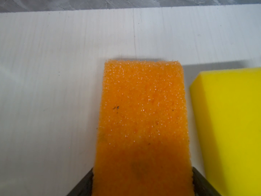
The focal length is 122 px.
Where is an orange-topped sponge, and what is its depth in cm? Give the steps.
Location: (144, 121)
Edge pixels: (97, 137), (188, 137)
Size in the image = 188 − 97 = 91 px
Real size ≈ 6.3 cm
Depth = focal length × real size / size in the image = 122 × 6.3 / 91 = 8.4 cm
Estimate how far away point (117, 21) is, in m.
0.143
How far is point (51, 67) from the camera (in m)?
0.125
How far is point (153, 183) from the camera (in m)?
0.076
